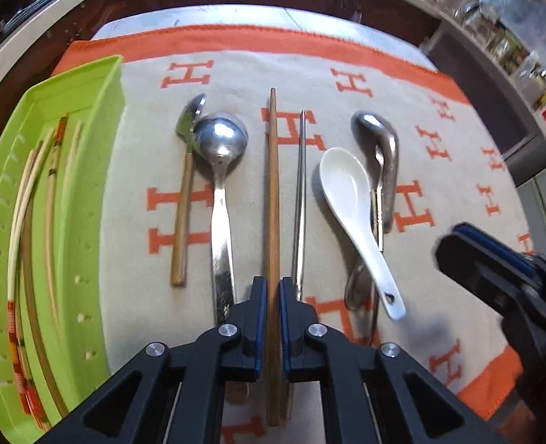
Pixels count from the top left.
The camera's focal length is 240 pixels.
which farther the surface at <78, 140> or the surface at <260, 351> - the surface at <78, 140>
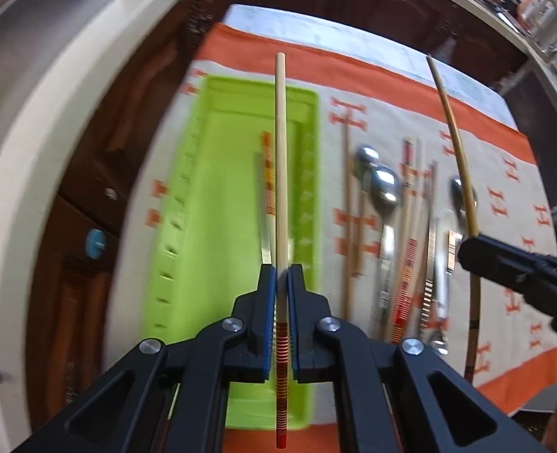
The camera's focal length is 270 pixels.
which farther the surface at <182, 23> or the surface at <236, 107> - the surface at <182, 23>
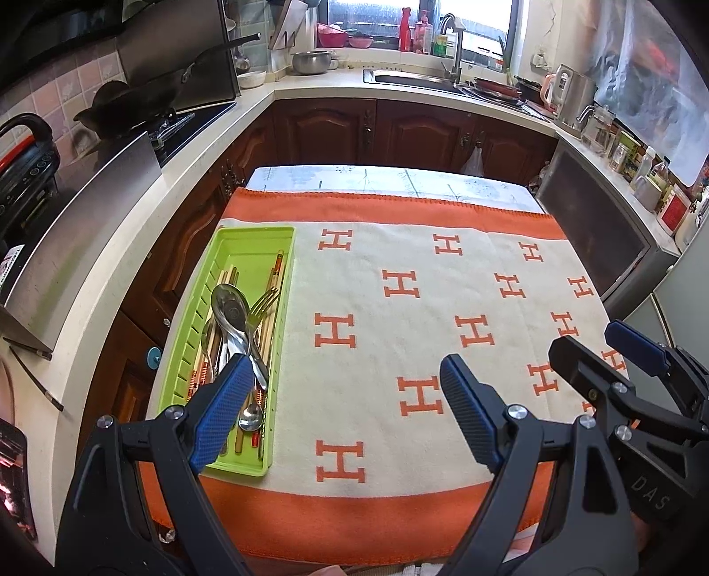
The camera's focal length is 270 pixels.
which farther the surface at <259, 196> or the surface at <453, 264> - the surface at <259, 196>
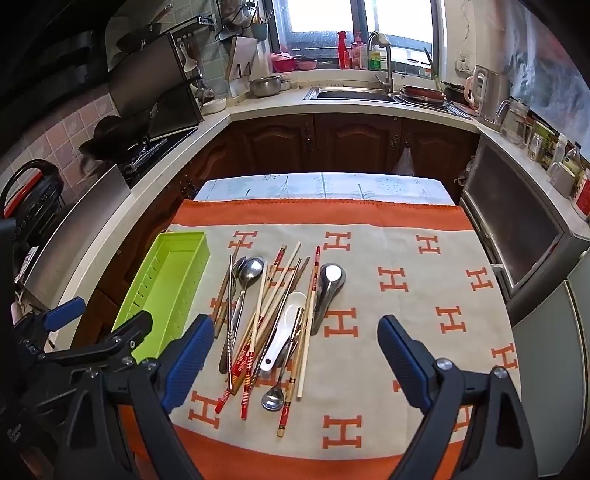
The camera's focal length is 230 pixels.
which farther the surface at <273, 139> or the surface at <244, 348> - the surface at <273, 139>
